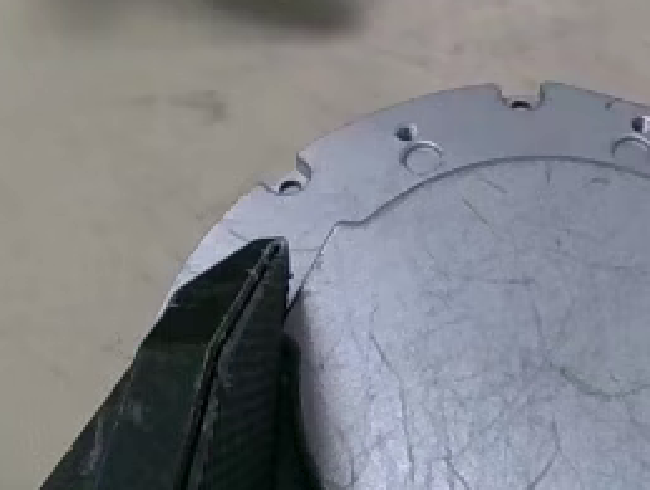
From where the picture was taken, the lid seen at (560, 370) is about 0.096m away.
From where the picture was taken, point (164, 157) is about 0.172m away.
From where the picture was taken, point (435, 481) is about 0.092m away.
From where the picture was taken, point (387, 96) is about 0.175m away.
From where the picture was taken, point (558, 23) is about 0.180m away.
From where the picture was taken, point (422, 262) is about 0.105m away.
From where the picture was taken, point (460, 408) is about 0.095m away.
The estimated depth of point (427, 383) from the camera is 0.097m.
